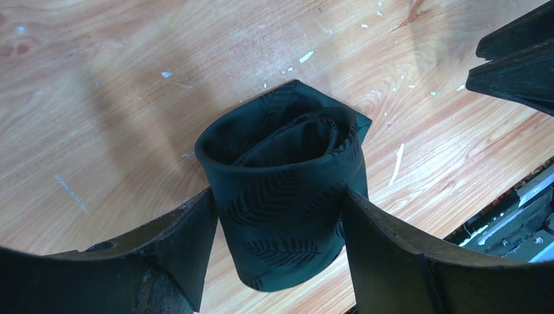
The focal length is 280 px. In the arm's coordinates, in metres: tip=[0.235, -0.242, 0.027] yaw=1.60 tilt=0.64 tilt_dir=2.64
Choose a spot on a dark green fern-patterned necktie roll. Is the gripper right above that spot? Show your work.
Dark green fern-patterned necktie roll: at (279, 155)
Going straight down, the gripper lands at: (279, 192)
Offset right in the image ≈ 0.000 m
Offset up in the image ≈ 0.022 m
Image right, in the arm's axes = (cos(yaw), sin(yaw)) = (cos(1.60), sin(1.60)) = (-0.029, 1.000)
Image up, in the arm's axes = (-sin(yaw), cos(yaw)) = (-1.000, -0.029)
Move = offset right * image right + offset up * image up = 0.000 * (-0.029, 1.000) + 0.022 * (-1.000, -0.029) = (-0.022, -0.001) m
Target = tip + move = (0.235, -0.242) + (-0.022, -0.001) = (0.213, -0.243) m
Length of the move = sqrt((-0.022)^2 + (-0.001)^2) = 0.022 m
Lined up (within 0.02 m)? 0.022 >= 0.02, so no
